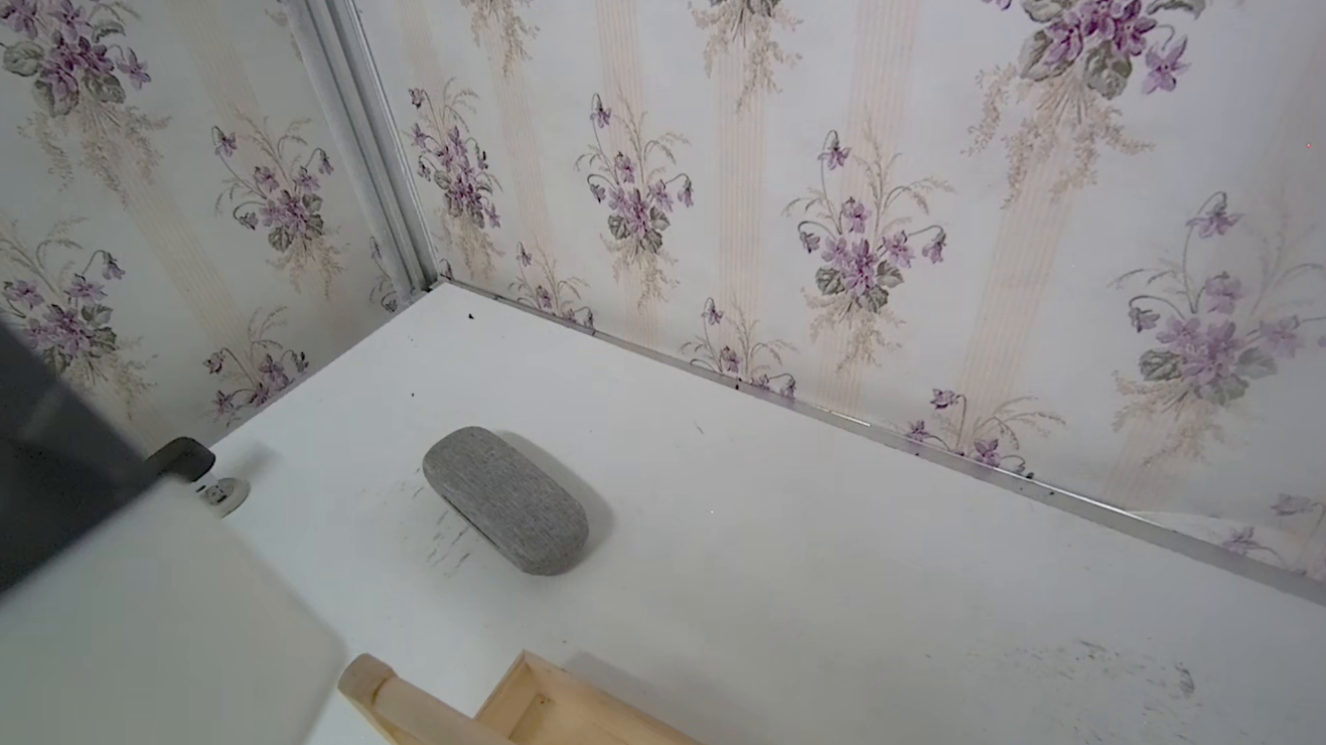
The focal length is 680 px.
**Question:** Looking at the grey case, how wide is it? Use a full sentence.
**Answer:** The span of the grey case from edge to edge is 60 mm.

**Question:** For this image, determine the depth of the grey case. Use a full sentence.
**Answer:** The camera's distance to the grey case comes out to 508 mm.

